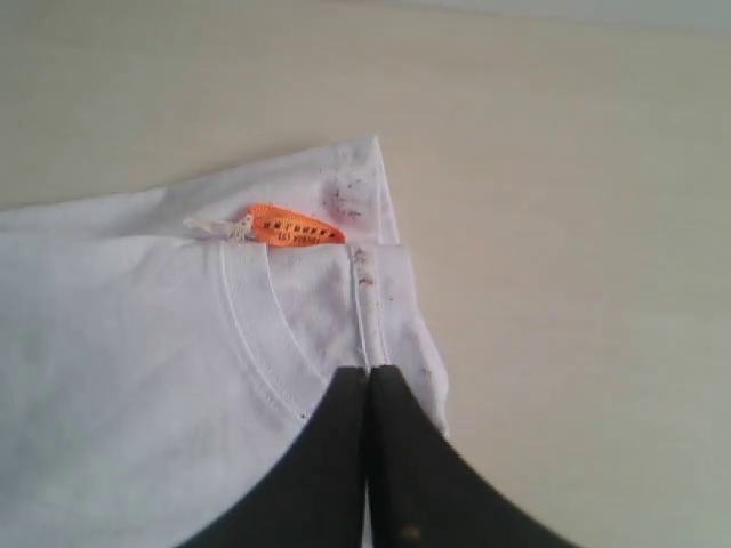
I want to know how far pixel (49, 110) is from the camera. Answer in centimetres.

32.7

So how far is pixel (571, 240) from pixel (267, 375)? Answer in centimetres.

17.2

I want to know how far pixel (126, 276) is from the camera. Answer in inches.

11.0

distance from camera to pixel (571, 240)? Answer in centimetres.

30.1

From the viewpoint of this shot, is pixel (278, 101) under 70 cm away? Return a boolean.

True

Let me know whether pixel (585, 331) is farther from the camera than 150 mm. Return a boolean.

True

